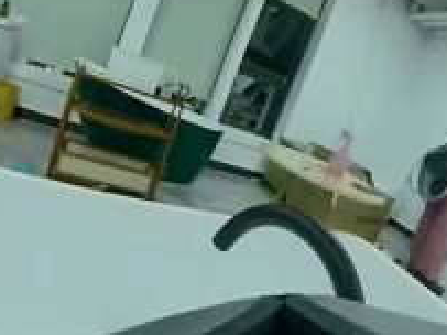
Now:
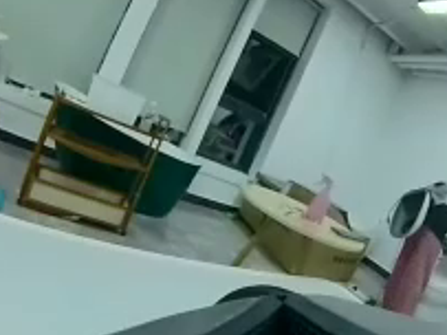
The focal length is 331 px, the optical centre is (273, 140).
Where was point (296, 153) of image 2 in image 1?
[318, 117]
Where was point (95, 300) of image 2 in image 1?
[121, 254]
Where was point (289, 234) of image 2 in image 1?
[313, 193]
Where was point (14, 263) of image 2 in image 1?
[42, 221]
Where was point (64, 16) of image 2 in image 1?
out of view
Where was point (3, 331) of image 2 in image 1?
[35, 287]
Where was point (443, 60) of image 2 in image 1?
out of view
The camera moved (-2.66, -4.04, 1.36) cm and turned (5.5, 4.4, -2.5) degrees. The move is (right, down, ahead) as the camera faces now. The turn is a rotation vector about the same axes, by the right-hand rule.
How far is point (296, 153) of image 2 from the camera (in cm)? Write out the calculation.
Match in image 1: (318, 117)
Lens distortion: small
Without the rotation = (318, 117) rotated by (-5.5, -4.4, 2.5) degrees = (293, 150)
Shift in x = 293 - 296 = -3 px, too small to triangulate
Depth ≈ 359.9 cm
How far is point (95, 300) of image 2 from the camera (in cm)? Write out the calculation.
Match in image 1: (121, 254)
Lens distortion: too large to triangulate
Depth ≈ 65.7 cm
